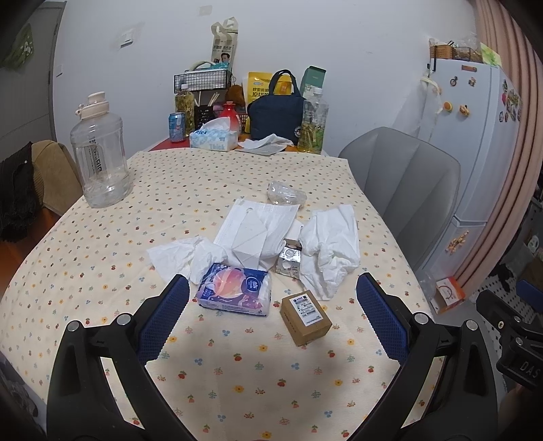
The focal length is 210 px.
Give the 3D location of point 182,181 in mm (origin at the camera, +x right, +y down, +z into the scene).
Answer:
(-197, -80, 430)

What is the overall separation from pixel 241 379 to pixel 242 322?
61 mm

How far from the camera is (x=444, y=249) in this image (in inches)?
32.98

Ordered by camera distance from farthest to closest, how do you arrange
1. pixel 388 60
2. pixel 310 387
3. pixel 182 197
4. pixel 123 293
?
1. pixel 388 60
2. pixel 182 197
3. pixel 123 293
4. pixel 310 387

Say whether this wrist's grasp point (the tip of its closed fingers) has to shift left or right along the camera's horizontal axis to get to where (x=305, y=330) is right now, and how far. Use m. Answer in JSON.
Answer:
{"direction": "right", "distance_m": 0.031}

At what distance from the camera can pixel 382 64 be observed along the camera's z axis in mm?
802

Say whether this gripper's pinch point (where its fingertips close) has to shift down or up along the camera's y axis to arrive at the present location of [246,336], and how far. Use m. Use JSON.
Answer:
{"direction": "down", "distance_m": 0.080}

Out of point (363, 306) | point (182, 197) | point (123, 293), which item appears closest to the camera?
point (363, 306)

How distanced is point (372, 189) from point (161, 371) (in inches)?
30.27

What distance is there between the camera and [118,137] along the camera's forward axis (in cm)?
30.6

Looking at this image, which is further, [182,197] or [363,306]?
[182,197]

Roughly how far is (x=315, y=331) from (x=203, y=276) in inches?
5.13

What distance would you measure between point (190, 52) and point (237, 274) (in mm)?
1079

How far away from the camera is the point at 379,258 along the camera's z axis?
28.3 centimetres

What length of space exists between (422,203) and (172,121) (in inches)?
35.31

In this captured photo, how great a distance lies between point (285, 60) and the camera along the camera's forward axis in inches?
32.34

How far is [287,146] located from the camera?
73.7 centimetres

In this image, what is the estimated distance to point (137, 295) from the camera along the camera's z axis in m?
0.192

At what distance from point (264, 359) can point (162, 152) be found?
25.67 inches

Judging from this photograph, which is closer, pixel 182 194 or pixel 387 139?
pixel 182 194

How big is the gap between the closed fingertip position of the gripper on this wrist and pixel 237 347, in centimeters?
10.0

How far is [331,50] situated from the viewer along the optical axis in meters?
0.783

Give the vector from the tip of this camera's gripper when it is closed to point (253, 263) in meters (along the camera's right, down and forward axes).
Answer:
(-0.021, 0.019, 0.107)

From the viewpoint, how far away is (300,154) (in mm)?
626

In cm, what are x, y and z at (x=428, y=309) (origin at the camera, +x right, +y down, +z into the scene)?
(21.5, 12.6, 20.4)

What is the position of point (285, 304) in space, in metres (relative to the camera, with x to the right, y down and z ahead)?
(0.014, 0.083, 0.186)

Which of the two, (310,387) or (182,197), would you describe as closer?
(310,387)
